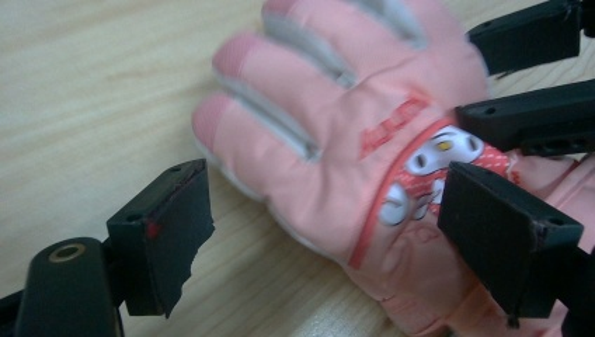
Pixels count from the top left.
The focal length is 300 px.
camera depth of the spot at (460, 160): 3 in
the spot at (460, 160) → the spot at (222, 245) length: 4 in
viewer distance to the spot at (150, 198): 3 in
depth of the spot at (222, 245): 5 in
